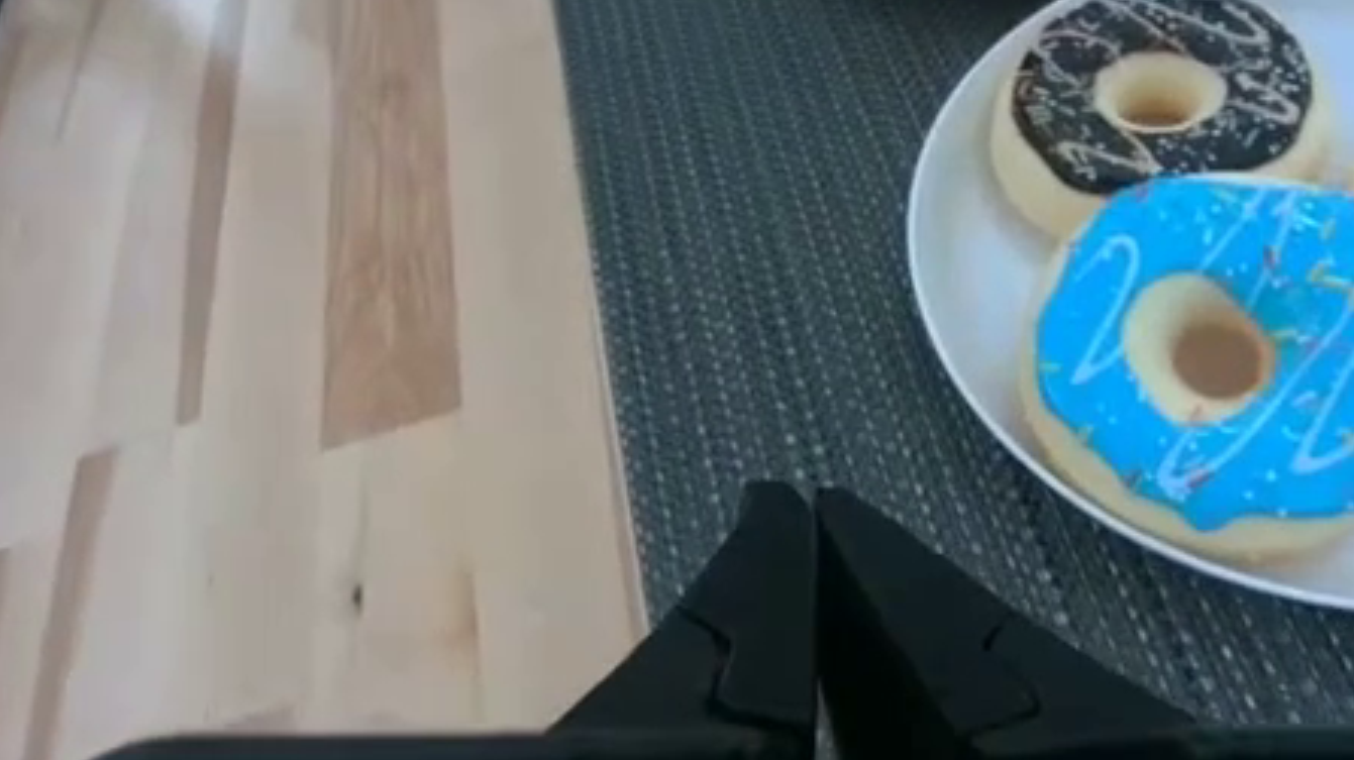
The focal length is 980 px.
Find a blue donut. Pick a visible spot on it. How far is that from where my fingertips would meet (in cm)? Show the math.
Where the fingertips would meet: at (809, 522), depth ≈ 10.9 cm
Blue donut: at (1294, 455), depth ≈ 19.2 cm
Forward = object depth - fingertip depth = 19.2 - 10.9 = 8.3 cm
Right of the fingertips ≈ 10.4 cm
Down from the fingertips ≈ 0.1 cm
Distance = √(forward² + right² + down²) = √(8.3² + 10.4² + 0.1²) = 13.3 cm
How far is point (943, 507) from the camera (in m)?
0.24
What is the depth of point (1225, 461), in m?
0.20
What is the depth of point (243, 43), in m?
0.41
